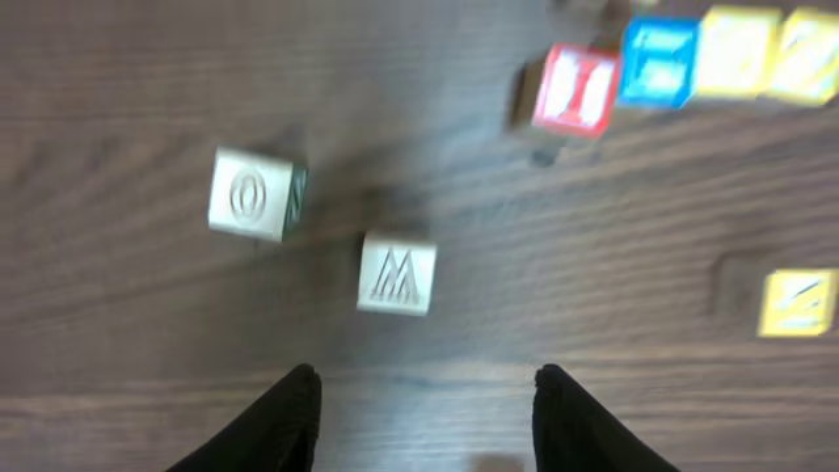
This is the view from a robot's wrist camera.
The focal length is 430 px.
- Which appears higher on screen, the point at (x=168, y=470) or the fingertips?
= The fingertips
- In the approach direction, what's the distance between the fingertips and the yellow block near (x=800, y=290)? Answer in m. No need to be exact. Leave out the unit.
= 0.09
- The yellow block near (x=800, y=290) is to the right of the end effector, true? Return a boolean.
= True
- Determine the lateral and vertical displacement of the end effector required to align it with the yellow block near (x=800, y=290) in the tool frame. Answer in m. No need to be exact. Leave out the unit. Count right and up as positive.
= 0.17, -0.03
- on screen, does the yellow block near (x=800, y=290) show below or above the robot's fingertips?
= Above
